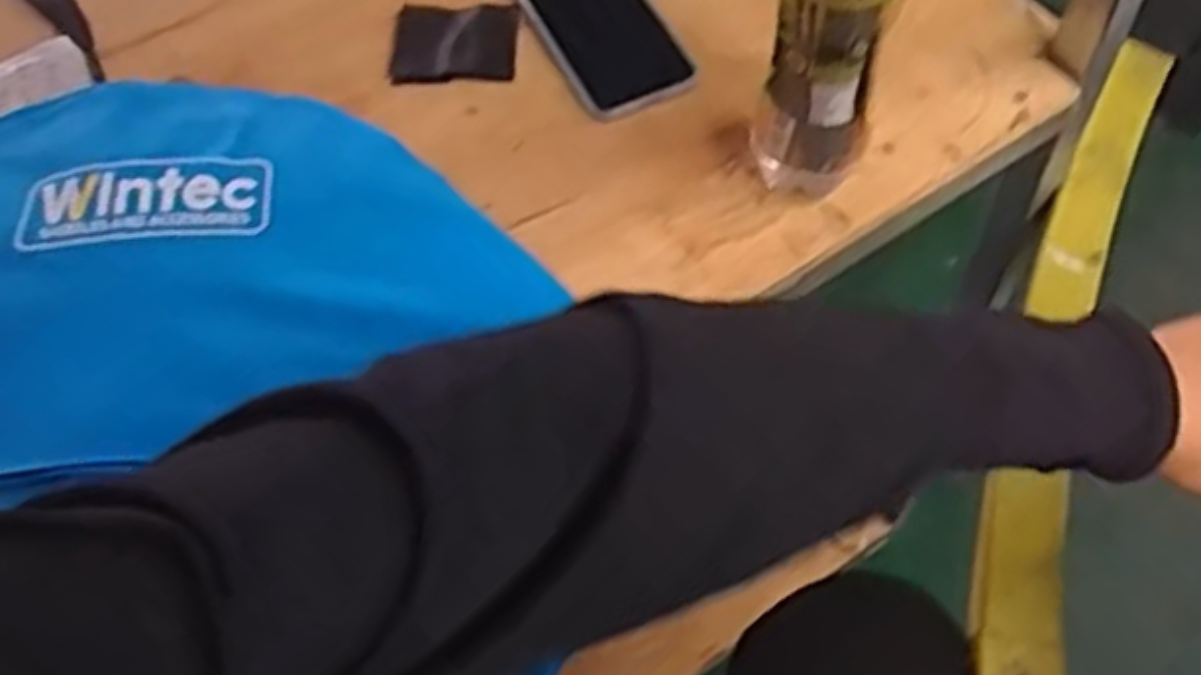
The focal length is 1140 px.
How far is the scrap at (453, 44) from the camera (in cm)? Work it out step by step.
Endpoints: (391, 45), (518, 42)
True size ≈ 8.0 cm
Size in pixels = √((518 - 391)² + (45 - 42)²) = 127 px
Distance from the camera = focal length × true size / size in pixels = 1140 × 8.0 / 127 = 71.8 cm
